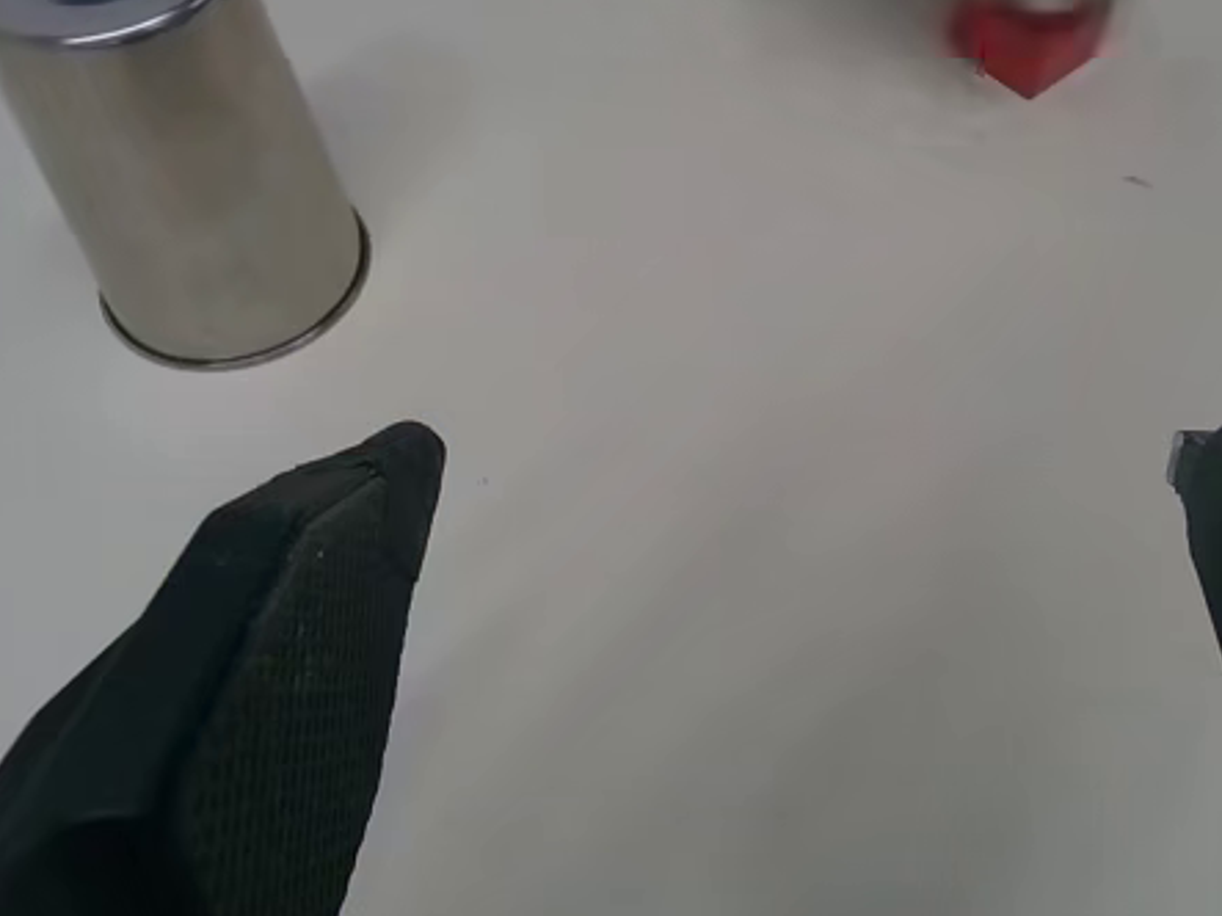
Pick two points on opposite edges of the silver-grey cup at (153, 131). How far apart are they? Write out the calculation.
True size ≈ 5.1 cm
Opposite edges: (49, 181), (288, 67)
Apparent size = sqrt((288 - 49)^2 + (181 - 67)^2) = 265 px
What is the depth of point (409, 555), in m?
0.09
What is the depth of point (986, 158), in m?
0.28
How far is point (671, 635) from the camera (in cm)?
19.7
